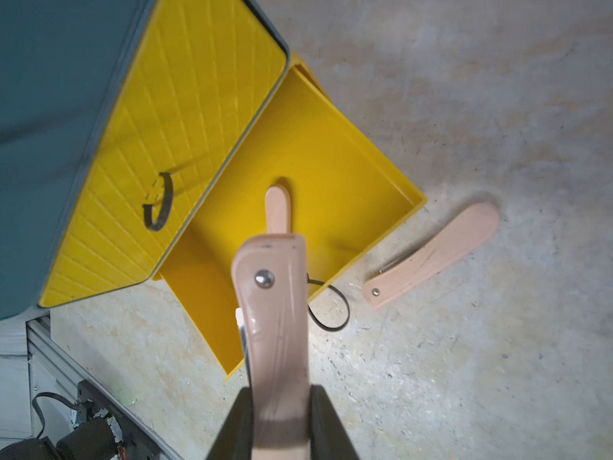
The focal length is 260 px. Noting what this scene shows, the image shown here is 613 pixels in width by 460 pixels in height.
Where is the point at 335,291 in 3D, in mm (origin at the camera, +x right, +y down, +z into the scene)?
(24, 50, 224)

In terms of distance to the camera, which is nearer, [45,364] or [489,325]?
[489,325]

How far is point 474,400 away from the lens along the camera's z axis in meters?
0.19

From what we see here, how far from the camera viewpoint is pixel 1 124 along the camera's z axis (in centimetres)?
7.2

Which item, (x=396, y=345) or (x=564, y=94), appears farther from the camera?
(x=396, y=345)

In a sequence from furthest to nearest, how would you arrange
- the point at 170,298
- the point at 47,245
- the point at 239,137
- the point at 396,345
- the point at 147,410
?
1. the point at 147,410
2. the point at 170,298
3. the point at 396,345
4. the point at 239,137
5. the point at 47,245

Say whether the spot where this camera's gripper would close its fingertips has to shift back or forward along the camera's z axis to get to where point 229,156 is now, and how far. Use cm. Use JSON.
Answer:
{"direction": "forward", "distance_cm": 6.7}

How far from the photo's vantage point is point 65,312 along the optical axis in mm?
421

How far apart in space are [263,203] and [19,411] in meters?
0.72

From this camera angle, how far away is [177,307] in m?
0.31

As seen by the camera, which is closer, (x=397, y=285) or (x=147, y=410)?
(x=397, y=285)

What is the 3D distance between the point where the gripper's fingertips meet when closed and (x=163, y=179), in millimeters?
113

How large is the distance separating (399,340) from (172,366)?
286 mm

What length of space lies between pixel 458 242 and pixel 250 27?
166 mm

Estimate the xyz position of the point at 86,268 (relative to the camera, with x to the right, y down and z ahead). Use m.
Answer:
(-0.129, 0.021, 0.139)

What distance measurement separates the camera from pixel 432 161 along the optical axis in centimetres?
19.1

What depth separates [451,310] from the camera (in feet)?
0.63

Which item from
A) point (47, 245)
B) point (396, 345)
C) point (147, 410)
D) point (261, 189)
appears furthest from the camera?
point (147, 410)

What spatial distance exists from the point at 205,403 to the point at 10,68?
0.34 metres

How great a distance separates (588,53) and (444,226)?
0.359 ft

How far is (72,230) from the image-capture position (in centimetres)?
11.5

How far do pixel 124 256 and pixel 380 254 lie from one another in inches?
7.18

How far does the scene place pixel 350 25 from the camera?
0.21 metres

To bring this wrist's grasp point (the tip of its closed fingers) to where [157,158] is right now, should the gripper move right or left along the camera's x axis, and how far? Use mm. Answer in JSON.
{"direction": "left", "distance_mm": 66}

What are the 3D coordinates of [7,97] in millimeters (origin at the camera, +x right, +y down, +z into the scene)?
(-87, -36, 69)

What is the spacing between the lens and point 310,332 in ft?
0.77

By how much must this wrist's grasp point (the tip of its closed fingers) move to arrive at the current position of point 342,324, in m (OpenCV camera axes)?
(0.038, 0.022, 0.131)
